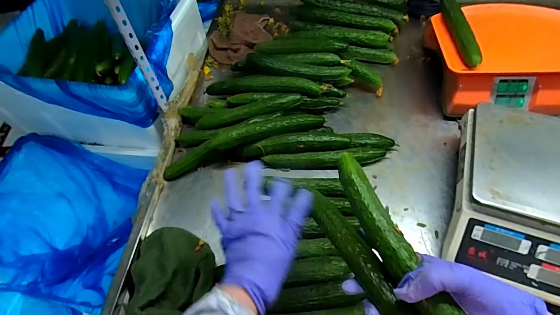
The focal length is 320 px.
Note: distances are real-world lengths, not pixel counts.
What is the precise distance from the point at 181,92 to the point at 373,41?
0.496m

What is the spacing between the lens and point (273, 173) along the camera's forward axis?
662 mm

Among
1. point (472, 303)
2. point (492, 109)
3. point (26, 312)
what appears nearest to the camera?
point (472, 303)

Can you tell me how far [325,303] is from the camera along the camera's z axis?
1.585ft

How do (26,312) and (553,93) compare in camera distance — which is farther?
(553,93)

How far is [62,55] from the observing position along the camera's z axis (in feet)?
2.781

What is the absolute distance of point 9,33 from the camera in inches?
31.64

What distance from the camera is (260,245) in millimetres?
378

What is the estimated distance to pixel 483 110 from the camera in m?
0.581

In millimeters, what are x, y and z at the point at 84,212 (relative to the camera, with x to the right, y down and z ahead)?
(-538, 150, 885)

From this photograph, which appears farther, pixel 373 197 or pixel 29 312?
pixel 29 312

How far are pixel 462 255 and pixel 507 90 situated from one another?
0.385 metres

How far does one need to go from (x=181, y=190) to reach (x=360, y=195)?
42.3 centimetres

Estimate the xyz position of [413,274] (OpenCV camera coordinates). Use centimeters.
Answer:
(12.1, 10.6, 29.3)

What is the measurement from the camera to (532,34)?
70.6 centimetres

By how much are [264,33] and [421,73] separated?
443mm

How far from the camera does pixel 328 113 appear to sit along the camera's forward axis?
2.446 ft

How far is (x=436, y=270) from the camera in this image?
11.23 inches

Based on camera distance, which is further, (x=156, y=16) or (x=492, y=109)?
(x=156, y=16)

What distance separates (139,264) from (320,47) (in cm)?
58.3

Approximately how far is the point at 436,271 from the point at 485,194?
0.267 metres

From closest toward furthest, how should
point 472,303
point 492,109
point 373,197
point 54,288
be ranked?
point 472,303 < point 373,197 < point 492,109 < point 54,288

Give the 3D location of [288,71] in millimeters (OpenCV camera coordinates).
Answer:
(19, -193, 719)
